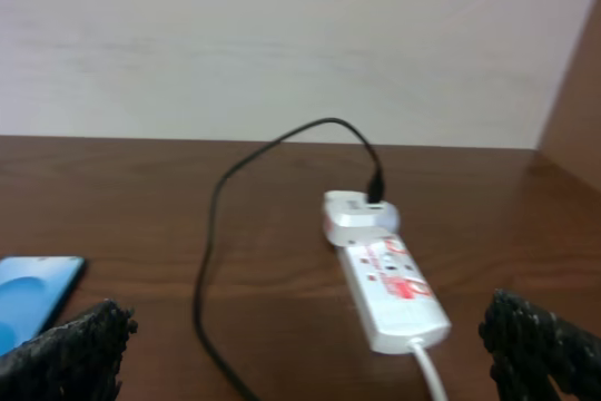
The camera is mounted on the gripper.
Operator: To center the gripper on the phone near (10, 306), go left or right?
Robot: Relative to the gripper, the phone near (10, 306) is on the left.
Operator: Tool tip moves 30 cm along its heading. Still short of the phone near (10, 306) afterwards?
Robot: no
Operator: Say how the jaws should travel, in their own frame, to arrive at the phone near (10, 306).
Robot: Using the gripper's own axes, the move from the fingertips to the phone near (10, 306) is 22.4 cm to the left, 12.3 cm down and 14.7 cm forward.
